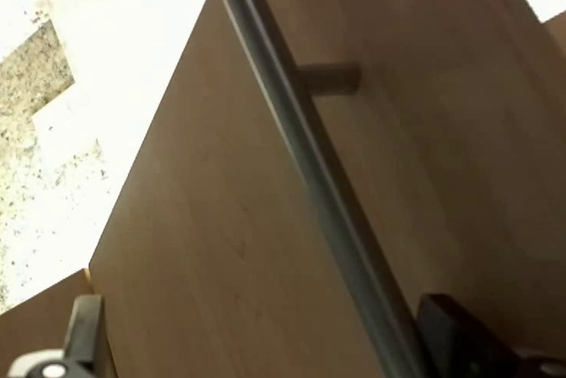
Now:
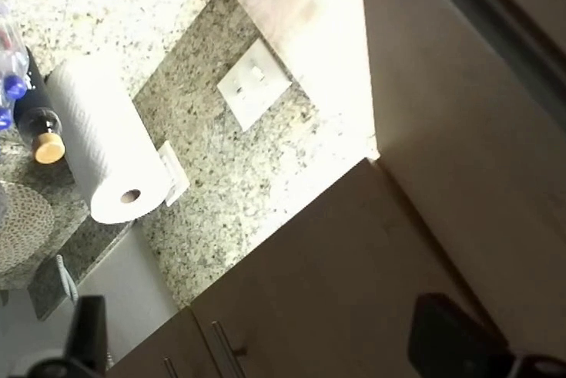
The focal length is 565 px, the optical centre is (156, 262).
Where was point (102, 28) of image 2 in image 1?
out of view
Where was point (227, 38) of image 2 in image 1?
[50, 71]
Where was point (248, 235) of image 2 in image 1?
[32, 279]
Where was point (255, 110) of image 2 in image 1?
[61, 154]
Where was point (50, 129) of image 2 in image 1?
out of view
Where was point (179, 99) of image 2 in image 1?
out of view
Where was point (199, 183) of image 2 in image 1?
out of view
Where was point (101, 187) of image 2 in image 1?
out of view
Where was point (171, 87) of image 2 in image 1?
out of view
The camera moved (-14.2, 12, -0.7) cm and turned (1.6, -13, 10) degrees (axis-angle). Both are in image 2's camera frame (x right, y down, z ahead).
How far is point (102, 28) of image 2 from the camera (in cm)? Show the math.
In image 1: out of view, so can't triangulate
Estimated depth ≈ 103.0 cm
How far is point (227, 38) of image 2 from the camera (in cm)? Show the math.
In image 1: (50, 71)
Lens distortion: small
With the camera's turn undone = (50, 71) rotated by (-1.6, 13, -10) degrees = (150, 102)
Parallax in x = 150 - 227 = -77 px
Pixels from centre = 150 - 156 = -6 px
Depth = (focal length · move right - pixels from centre · move ahead) / parallax = (565 · (-14.2) - (-6) · (-0.7)) / (-77) = (-8023 - 4.2) / (-77) = -8027.2 / (-77) = 104.2 cm
